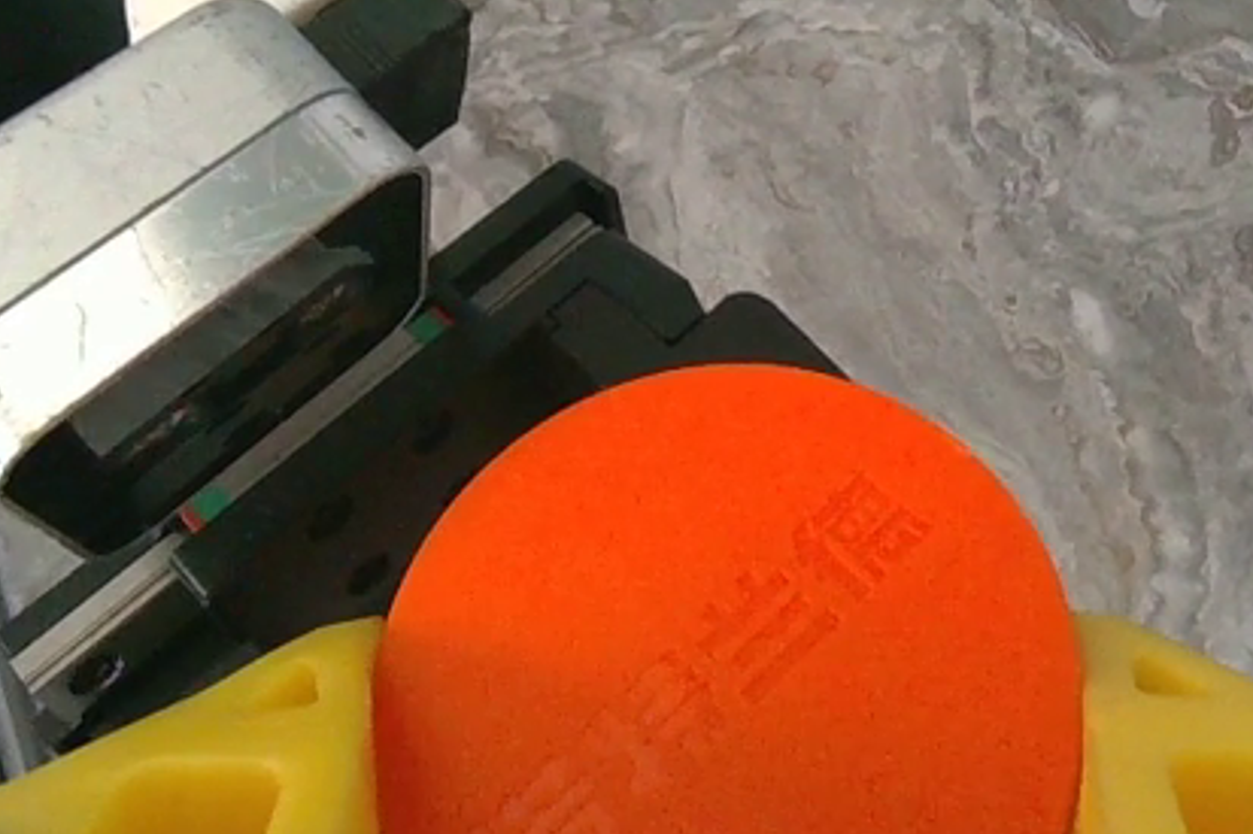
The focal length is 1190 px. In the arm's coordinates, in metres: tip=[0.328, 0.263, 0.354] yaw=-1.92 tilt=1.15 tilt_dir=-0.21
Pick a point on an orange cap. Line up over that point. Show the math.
Orange cap: at (726, 674)
Spot straight below the gripper: (721, 701)
Error right in the image ≈ 0.006 m
Error up in the image ≈ -0.004 m
Image right, in the arm's axes = (cos(yaw), sin(yaw)) = (cos(-1.92), sin(-1.92)) = (-0.342, -0.940)
Image up, in the arm's axes = (-sin(yaw), cos(yaw)) = (0.940, -0.342)
Move = error right × image right + error up × image up = 0.006 × (-0.342, -0.940) + (-0.004) × (0.940, -0.342) = (-0.006, -0.004) m
Goal = tip + move = (0.328, 0.263) + (-0.006, -0.004) = (0.322, 0.259) m
Length of the move = √((-0.006)² + (-0.004)²) = 0.007 m
Lined up before moving (within 0.02 m)? 0.007 < 0.02, so yes
